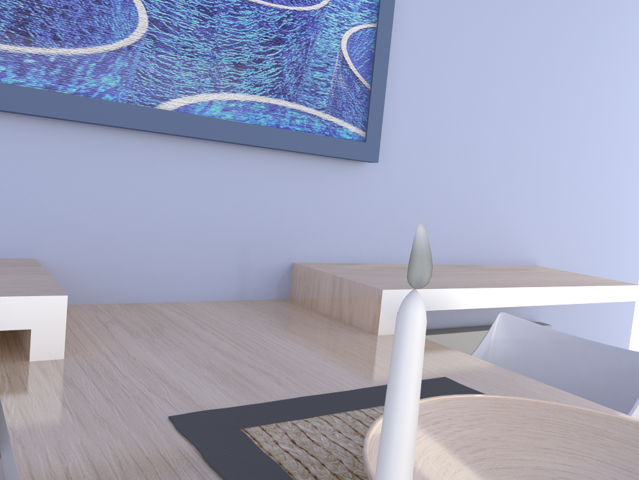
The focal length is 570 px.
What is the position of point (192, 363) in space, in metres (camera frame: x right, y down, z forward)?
(-0.25, 0.24, 1.12)

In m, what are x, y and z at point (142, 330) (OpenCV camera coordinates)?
(-0.41, 0.21, 1.33)

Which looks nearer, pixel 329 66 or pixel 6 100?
pixel 6 100

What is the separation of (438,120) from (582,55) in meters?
0.94

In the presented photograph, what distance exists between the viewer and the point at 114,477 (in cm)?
68

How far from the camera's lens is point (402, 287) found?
1.57 m

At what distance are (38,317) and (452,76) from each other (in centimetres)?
169

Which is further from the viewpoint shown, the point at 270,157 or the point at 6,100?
the point at 270,157

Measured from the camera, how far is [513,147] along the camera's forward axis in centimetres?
240

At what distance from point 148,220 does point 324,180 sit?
23.5 inches

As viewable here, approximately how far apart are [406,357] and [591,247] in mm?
2807

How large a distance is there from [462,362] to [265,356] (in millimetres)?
456

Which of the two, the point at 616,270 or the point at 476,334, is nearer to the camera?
the point at 476,334

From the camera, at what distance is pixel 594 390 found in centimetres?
140

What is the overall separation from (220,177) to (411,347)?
1456mm

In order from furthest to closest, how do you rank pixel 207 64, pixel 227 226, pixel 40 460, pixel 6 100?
pixel 227 226, pixel 207 64, pixel 6 100, pixel 40 460

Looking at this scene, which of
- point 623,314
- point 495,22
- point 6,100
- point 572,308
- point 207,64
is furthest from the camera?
point 623,314

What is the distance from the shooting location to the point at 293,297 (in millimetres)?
1863

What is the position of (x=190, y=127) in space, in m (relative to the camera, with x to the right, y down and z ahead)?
(-0.35, -0.31, 1.55)

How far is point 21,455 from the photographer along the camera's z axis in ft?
2.31

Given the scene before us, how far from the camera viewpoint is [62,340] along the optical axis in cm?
107

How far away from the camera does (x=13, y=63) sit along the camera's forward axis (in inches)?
51.6

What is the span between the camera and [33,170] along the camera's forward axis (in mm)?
1423
